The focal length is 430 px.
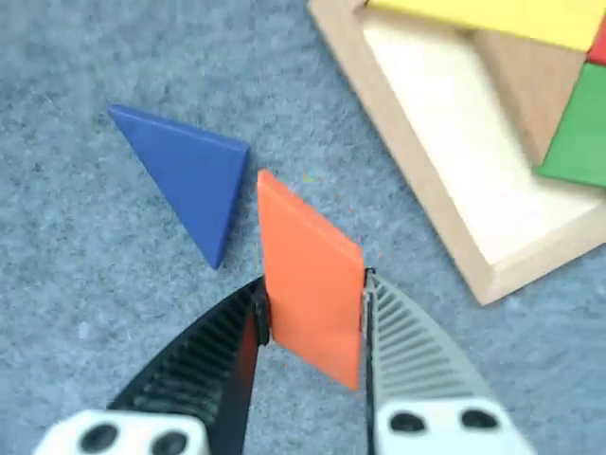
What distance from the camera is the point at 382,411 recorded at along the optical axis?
76mm

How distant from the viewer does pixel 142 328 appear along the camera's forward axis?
6.97 inches

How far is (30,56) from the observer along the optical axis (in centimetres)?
14.3

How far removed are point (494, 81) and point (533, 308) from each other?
0.291 feet

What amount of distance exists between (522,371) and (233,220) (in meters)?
0.134

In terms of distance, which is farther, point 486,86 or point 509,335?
point 509,335

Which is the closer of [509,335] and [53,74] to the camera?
[53,74]

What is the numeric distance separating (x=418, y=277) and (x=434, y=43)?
83 millimetres

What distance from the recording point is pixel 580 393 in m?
0.181

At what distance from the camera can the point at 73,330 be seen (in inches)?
7.01

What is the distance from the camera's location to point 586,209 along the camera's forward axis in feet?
0.501

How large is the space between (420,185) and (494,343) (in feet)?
0.249

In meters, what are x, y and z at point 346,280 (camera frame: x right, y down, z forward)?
(0.012, 0.015, 0.121)

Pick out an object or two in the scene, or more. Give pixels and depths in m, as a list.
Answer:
- dark blue triangle [193, 170]: 0.145 m
- orange parallelogram [307, 275]: 0.124 m
- wooden tray [446, 152]: 0.147 m

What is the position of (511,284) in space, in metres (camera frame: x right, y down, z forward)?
(0.076, 0.021, 0.157)

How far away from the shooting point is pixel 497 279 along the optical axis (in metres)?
0.156

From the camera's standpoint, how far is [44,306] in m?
0.175
